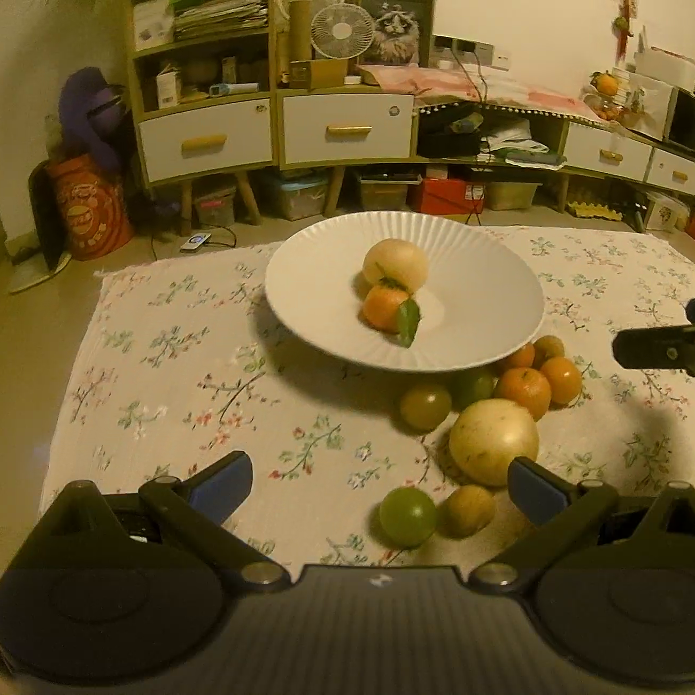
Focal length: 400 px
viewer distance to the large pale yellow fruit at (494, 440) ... 20.0 cm
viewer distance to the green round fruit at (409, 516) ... 17.8 cm
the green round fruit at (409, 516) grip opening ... 2.9 cm
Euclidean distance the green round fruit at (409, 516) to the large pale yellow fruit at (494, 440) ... 6.0 cm
